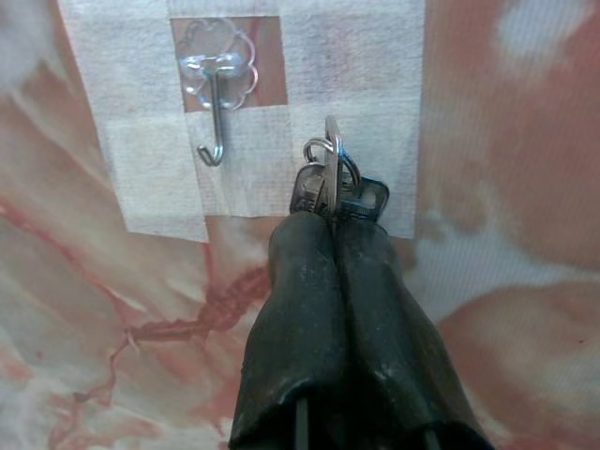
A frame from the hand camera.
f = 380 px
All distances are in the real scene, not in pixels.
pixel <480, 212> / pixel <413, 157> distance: 2.5cm
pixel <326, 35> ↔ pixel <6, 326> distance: 22.1cm
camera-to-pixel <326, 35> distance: 9.5cm
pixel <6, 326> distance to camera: 20.2cm
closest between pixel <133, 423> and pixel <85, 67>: pixel <85, 67>
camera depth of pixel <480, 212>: 10.7cm
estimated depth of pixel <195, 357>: 17.3cm
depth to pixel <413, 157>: 10.4cm
